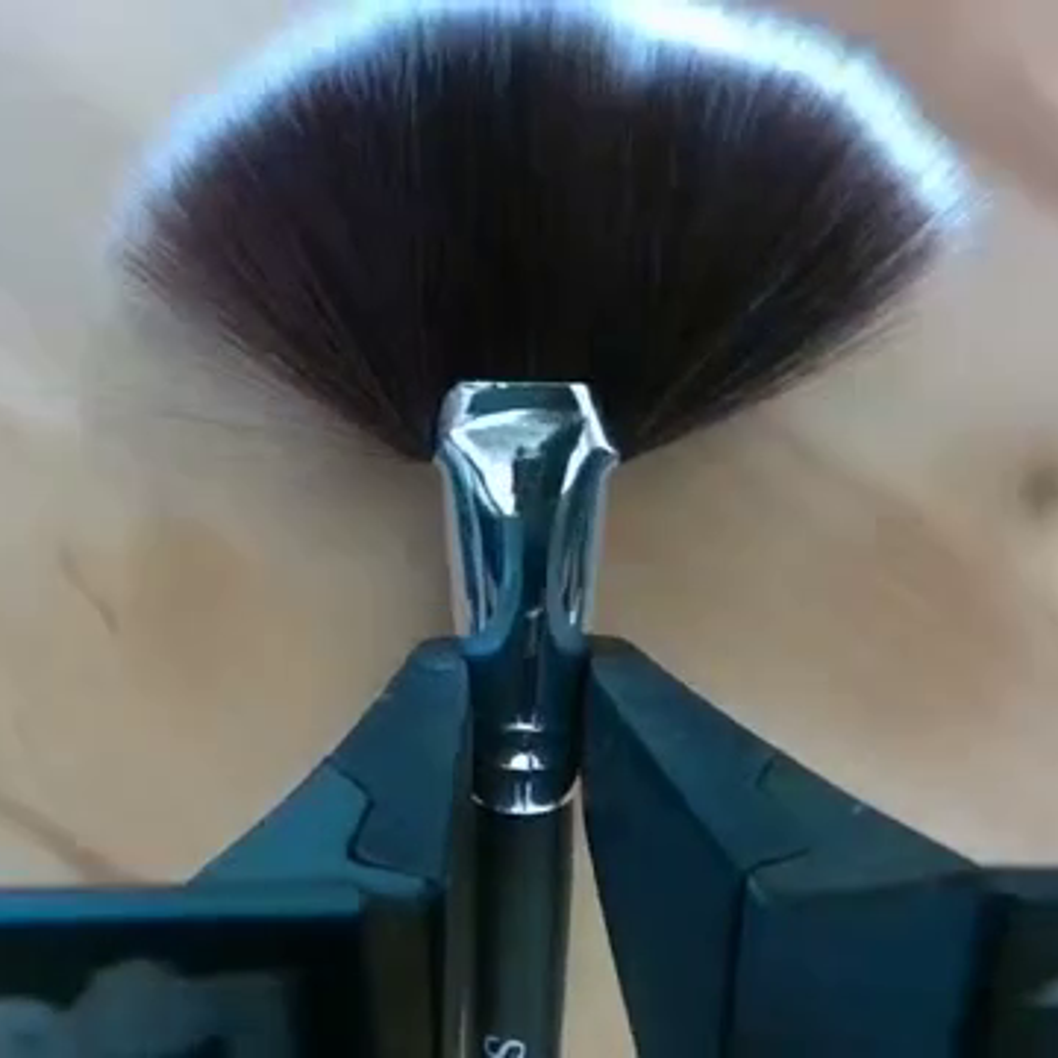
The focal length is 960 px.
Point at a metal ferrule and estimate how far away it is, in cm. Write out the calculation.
Pixel: (527, 456)
Endpoints: (527, 383), (527, 812)
Apparent span = 812 - 383 = 429 px
Real span: about 4.1 cm
Distance from the camera = focal length * real span / apparent span = 960 * 4.1 / 429 = 9.2 cm
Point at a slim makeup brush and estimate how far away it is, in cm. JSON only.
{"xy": [533, 218], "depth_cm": 8.9}
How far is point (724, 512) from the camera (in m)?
0.098
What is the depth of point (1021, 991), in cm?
3.7
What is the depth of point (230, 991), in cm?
3.5
